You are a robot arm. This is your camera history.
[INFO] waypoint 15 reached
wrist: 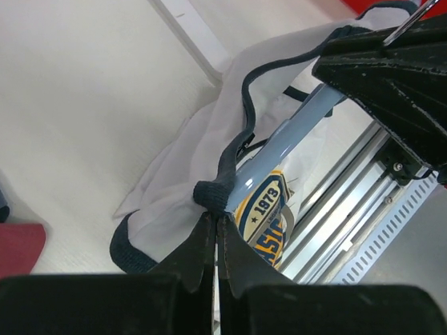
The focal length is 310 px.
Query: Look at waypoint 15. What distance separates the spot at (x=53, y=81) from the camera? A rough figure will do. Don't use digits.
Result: thirty-seven centimetres
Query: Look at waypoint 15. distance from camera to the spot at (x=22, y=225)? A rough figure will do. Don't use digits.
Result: thirty-four centimetres
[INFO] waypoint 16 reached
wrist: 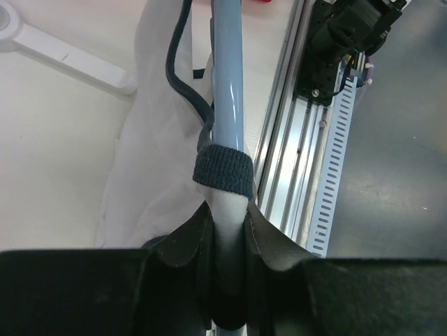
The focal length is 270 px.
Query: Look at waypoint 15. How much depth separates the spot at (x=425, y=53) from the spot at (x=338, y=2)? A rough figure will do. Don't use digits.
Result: thirty-four centimetres
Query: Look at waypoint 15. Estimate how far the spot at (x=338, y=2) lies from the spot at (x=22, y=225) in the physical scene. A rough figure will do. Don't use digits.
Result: fifty-two centimetres
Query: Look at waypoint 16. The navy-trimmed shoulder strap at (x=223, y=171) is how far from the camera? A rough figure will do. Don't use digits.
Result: eleven centimetres
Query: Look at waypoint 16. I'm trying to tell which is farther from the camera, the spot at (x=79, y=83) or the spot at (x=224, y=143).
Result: the spot at (x=79, y=83)
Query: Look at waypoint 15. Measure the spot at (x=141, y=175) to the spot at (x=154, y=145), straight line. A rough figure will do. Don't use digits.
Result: four centimetres
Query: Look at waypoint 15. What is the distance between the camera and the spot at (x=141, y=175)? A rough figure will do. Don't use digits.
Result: forty centimetres
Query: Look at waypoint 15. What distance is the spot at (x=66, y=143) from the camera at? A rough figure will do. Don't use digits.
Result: thirty-seven centimetres
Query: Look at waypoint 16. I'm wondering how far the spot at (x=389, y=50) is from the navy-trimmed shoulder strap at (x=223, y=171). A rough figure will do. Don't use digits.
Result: fifty-nine centimetres
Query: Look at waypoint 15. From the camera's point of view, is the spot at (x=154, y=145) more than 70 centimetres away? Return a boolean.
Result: false
